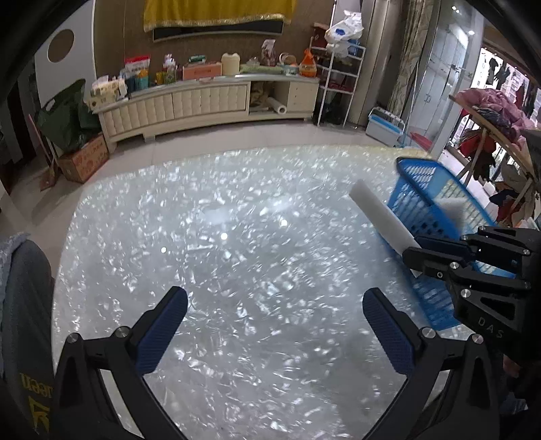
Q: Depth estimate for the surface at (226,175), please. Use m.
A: 0.381
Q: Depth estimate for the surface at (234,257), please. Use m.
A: 0.273
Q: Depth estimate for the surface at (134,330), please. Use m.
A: 0.062
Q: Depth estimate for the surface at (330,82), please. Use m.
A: 1.430
